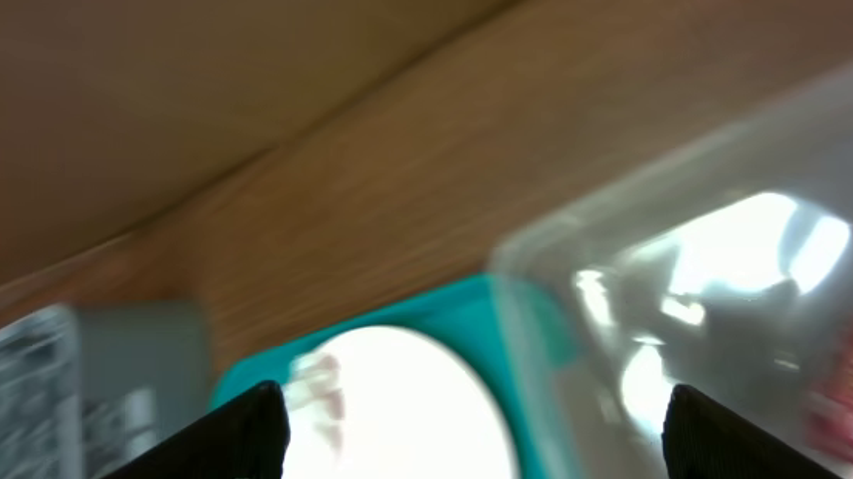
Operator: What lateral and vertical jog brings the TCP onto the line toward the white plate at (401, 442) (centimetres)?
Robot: 4.9 left, then 19.8 down
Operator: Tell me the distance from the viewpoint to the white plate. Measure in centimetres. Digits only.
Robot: 33.3
